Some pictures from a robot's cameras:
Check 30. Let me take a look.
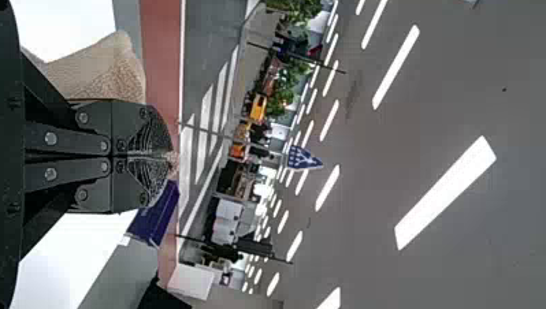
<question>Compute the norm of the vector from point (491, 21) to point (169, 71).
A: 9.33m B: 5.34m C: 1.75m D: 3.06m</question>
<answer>D</answer>
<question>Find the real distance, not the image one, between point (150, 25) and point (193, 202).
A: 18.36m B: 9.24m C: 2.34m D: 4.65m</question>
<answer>D</answer>
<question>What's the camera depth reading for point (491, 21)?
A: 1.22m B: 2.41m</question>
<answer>B</answer>
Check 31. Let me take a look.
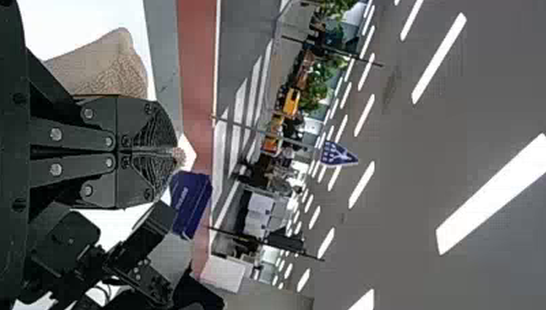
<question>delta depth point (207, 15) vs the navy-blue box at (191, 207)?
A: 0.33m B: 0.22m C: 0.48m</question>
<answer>C</answer>
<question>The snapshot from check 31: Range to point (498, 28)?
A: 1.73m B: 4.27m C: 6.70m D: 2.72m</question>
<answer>D</answer>
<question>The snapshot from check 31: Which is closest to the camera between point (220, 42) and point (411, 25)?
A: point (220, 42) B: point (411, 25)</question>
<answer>A</answer>
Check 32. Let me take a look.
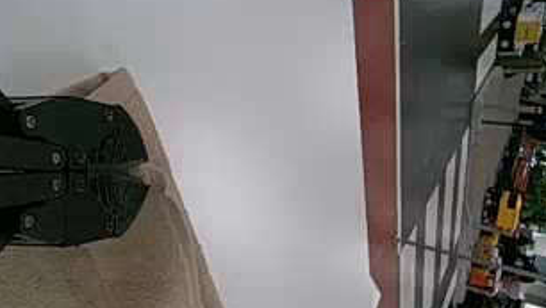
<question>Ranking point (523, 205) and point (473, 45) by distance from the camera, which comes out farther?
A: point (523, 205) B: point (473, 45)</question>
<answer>A</answer>
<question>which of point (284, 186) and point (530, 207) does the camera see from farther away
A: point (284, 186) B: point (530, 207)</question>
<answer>B</answer>
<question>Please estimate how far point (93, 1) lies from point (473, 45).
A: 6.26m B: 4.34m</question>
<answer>A</answer>
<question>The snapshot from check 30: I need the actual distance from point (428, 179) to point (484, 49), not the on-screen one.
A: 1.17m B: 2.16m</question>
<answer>A</answer>
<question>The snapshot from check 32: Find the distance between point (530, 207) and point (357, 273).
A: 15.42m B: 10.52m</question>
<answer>B</answer>
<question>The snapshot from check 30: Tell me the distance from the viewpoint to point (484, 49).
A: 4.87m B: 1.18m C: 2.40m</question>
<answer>C</answer>
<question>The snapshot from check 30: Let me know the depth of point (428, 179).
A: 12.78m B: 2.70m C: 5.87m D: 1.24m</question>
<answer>B</answer>
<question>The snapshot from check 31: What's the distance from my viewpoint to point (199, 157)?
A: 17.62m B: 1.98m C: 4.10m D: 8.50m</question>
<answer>C</answer>
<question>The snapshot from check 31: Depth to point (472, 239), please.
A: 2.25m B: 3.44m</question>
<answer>A</answer>
